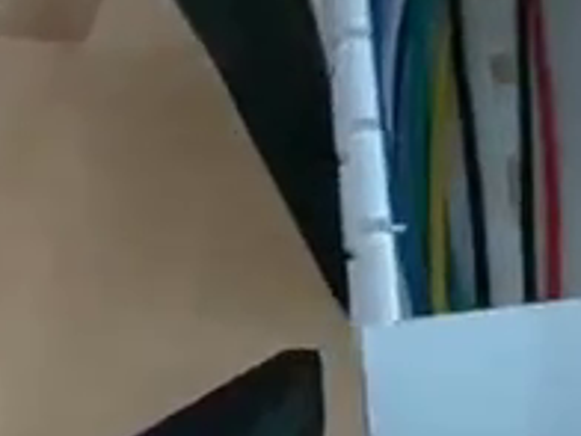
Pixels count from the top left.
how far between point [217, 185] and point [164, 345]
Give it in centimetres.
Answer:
2.9 cm
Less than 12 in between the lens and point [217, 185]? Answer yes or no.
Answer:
Yes
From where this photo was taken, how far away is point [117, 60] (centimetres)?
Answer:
18.5 cm
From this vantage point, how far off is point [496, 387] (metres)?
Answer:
0.093 m
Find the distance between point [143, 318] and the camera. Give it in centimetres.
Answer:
16.4 cm
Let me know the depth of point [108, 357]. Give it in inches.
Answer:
6.4 in
